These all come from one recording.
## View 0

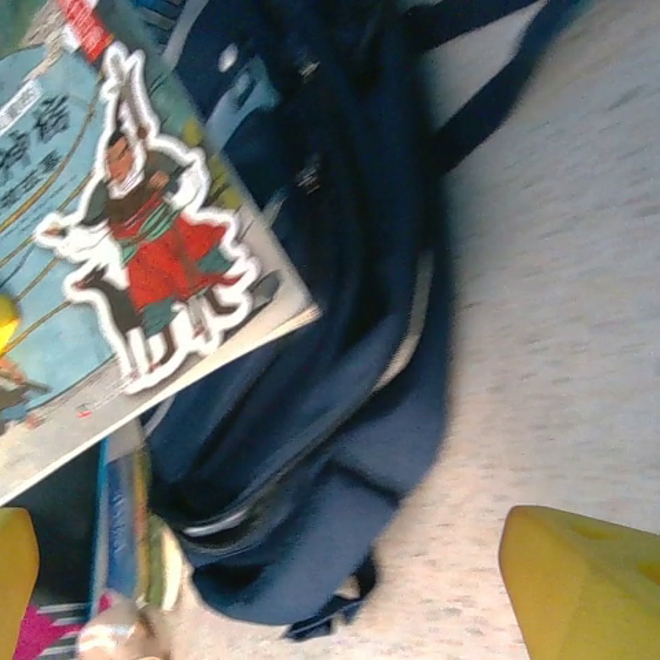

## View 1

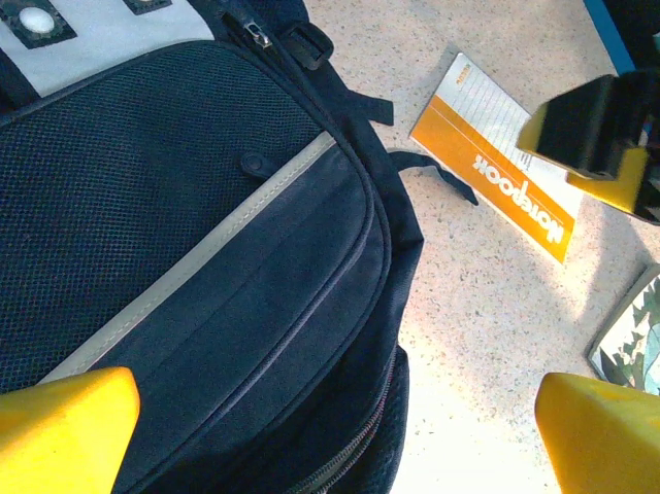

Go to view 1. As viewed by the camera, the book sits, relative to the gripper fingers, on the right.
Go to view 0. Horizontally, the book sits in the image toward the left.
